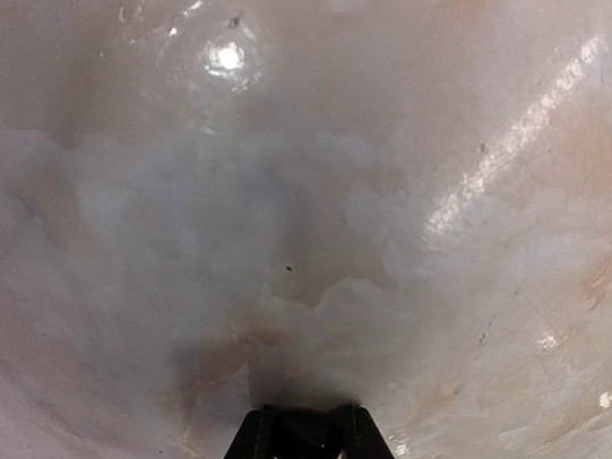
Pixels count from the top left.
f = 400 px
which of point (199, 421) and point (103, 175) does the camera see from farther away point (199, 421)
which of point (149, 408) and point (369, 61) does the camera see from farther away point (149, 408)
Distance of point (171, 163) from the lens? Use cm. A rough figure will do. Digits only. 7
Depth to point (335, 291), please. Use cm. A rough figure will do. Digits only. 8
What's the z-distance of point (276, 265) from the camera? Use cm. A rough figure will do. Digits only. 8
